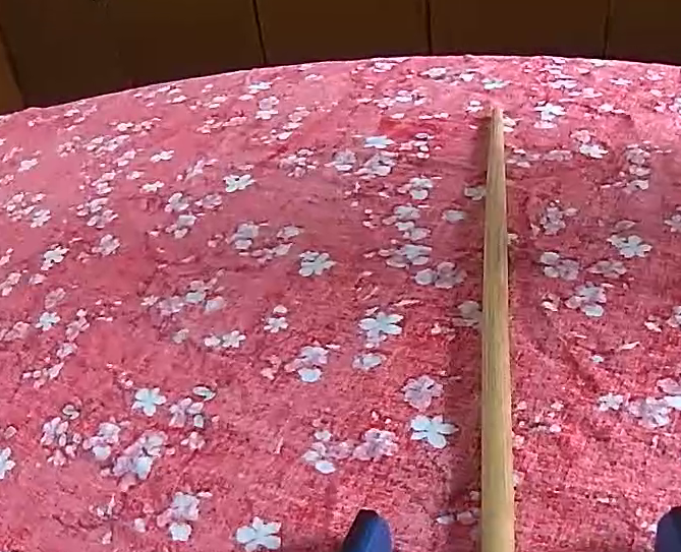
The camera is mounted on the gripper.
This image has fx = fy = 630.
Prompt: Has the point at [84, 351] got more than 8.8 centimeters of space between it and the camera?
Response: yes

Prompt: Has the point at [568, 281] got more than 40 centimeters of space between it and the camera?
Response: no

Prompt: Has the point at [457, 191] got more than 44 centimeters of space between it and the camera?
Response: no

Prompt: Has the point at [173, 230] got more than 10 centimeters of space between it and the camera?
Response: yes

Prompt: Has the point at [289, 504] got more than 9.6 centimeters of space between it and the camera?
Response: yes

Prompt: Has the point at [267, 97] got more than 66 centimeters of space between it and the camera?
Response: no

